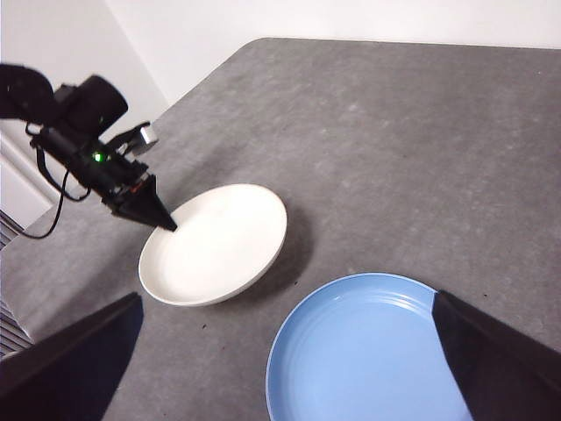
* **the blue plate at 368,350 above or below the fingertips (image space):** below
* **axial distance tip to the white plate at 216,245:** 37.3 cm
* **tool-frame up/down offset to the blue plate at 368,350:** down: 19.8 cm
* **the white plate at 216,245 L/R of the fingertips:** left
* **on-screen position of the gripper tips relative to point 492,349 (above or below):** above
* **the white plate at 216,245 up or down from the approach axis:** down
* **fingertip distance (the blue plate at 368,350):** 29.8 cm
